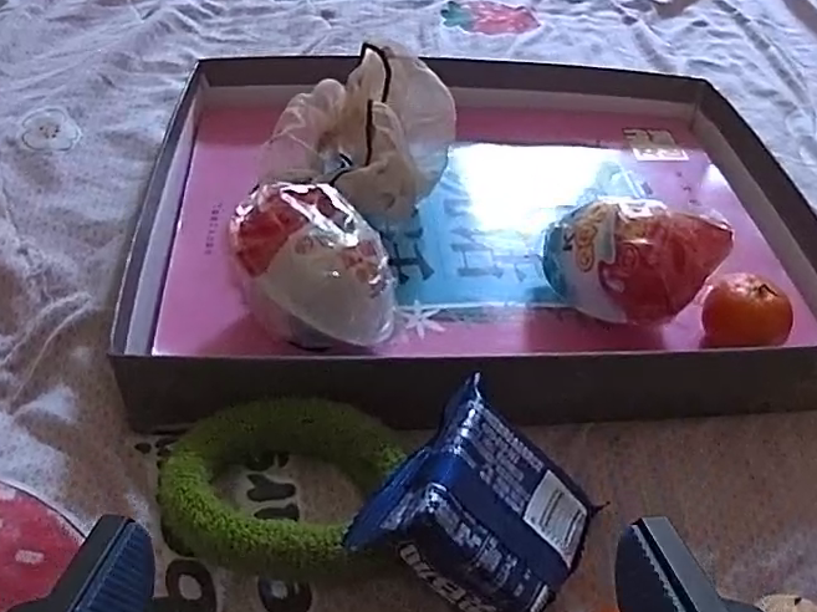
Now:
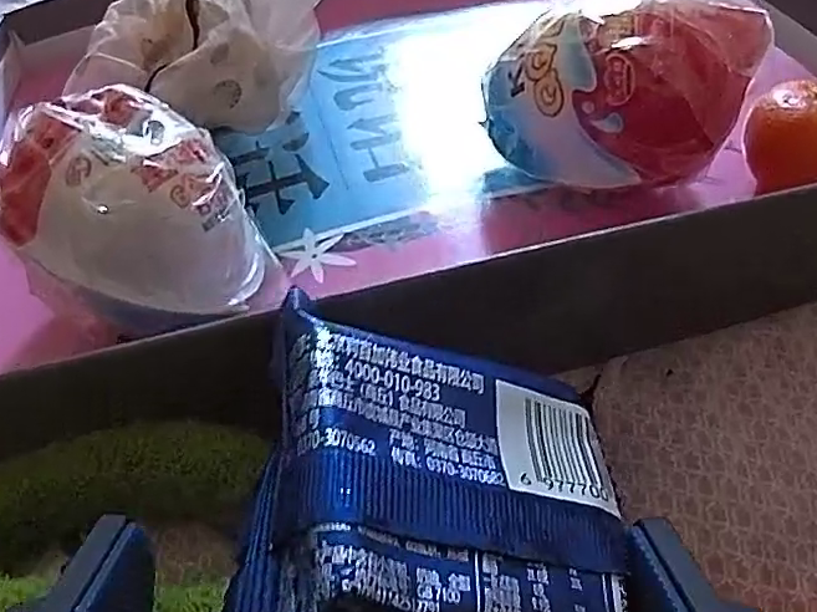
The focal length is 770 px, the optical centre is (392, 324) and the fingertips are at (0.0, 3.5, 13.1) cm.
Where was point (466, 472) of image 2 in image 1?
[508, 500]
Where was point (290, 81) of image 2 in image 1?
[422, 193]
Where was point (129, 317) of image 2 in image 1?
[310, 336]
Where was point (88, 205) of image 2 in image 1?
[310, 270]
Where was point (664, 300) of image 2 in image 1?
[626, 397]
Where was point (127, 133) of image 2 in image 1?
[334, 225]
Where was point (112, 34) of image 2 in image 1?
[301, 121]
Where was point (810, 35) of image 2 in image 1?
[784, 227]
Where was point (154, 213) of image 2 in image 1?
[346, 282]
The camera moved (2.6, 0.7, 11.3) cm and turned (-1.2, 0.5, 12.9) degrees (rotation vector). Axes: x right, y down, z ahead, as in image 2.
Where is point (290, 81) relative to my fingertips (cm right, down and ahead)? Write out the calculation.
Same point in image 1: (422, 193)
Lens distortion: too large to triangulate
Depth by eye ≈ 21.4 cm
Right of the camera ≈ -3.0 cm
Down from the camera ≈ -7.0 cm
From the fingertips = (right, down, depth) - fingertips = (-3.0, -7.0, 21.4) - (0.0, 3.5, 13.1) = (-3.0, -10.5, 8.3) cm
Would closing now pinch that exact spot? no
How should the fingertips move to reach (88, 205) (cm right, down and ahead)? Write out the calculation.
Same point in image 1: (310, 270)
Lens distortion: too large to triangulate
Depth by eye ≈ 14.5 cm
Right of the camera ≈ -6.1 cm
Down from the camera ≈ -2.4 cm
From the fingertips = (right, down, depth) - fingertips = (-6.1, -2.4, 14.5) - (0.0, 3.5, 13.1) = (-6.1, -5.9, 1.4) cm
Would closing now pinch that exact spot? no
